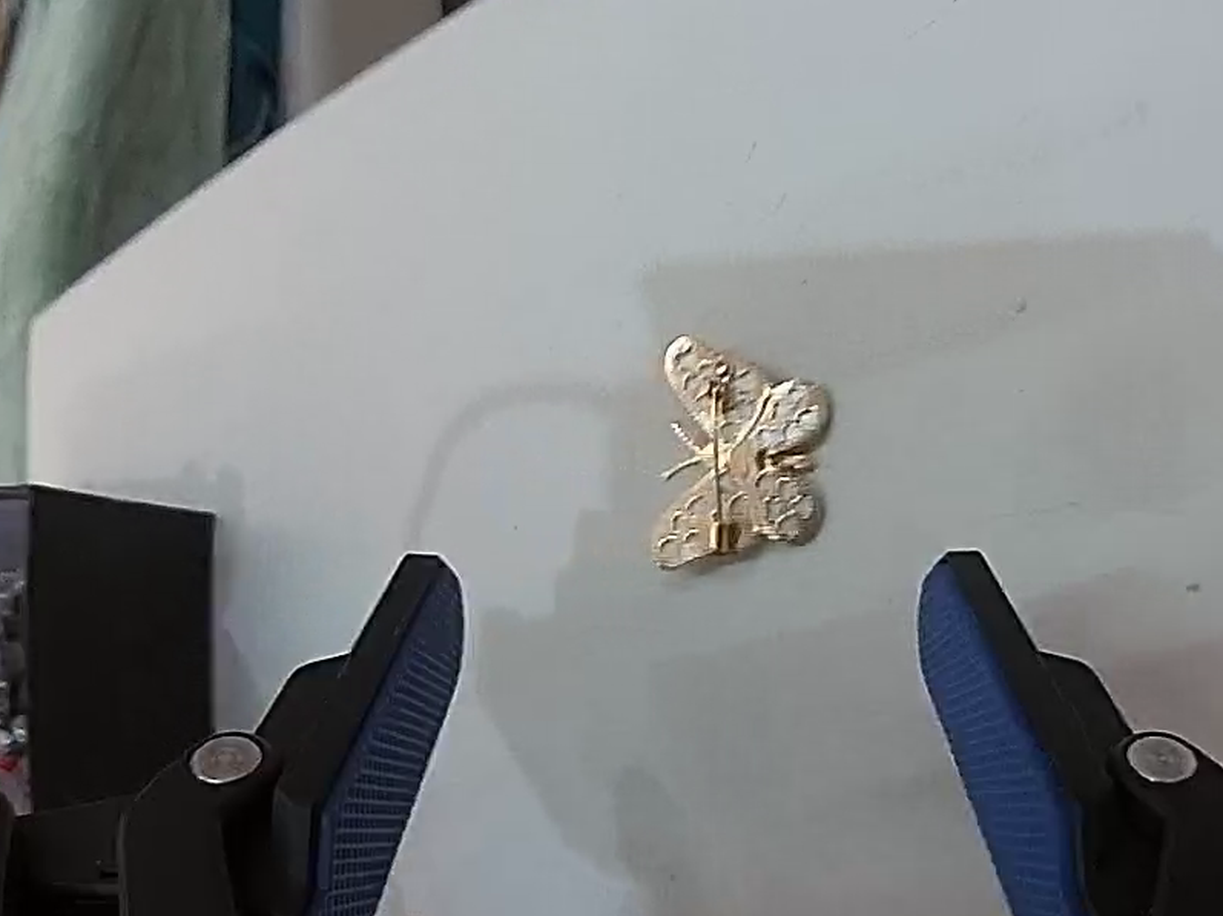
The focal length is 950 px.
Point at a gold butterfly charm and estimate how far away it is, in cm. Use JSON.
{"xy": [751, 445], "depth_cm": 16.9}
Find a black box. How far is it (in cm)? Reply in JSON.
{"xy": [60, 611], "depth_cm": 18.7}
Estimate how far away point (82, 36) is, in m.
0.402
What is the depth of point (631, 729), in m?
0.169
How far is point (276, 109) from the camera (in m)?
0.539
